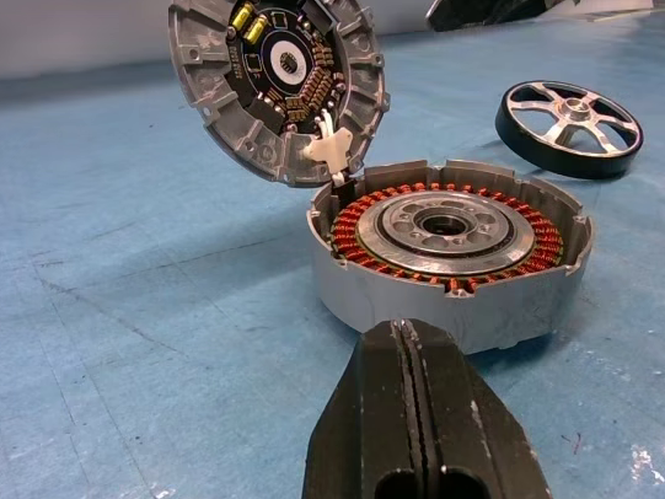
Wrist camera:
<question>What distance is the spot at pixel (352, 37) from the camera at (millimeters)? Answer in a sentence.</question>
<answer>Seen from the camera, the spot at pixel (352, 37) lies at a depth of 192 mm.</answer>
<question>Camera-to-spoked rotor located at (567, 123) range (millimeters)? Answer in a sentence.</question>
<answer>The spoked rotor located at (567, 123) lies at roughly 273 mm from the camera.</answer>
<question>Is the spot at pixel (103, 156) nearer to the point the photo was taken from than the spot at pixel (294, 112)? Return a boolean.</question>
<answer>False</answer>
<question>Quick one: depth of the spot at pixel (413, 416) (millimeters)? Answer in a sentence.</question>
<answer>The depth at the spot at pixel (413, 416) is 68 mm.</answer>
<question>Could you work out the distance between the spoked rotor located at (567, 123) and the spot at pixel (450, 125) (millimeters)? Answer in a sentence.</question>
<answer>Between the spoked rotor located at (567, 123) and the spot at pixel (450, 125), the distance is 89 mm.</answer>
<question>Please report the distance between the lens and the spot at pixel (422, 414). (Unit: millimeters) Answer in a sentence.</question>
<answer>The camera's distance to the spot at pixel (422, 414) comes out to 68 mm.</answer>
